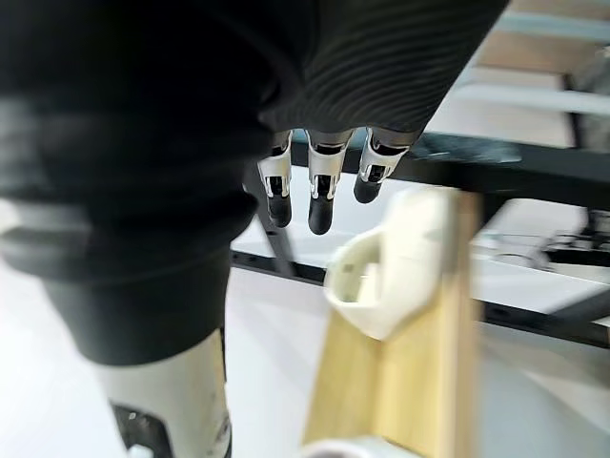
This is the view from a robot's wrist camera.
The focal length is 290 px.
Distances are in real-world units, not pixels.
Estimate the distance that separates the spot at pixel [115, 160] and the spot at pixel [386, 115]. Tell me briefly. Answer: The distance is about 61 millimetres.
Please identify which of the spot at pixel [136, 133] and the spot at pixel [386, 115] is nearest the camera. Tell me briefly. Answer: The spot at pixel [136, 133], by the look of it.
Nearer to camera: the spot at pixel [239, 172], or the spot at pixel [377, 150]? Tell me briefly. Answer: Looks like the spot at pixel [239, 172].
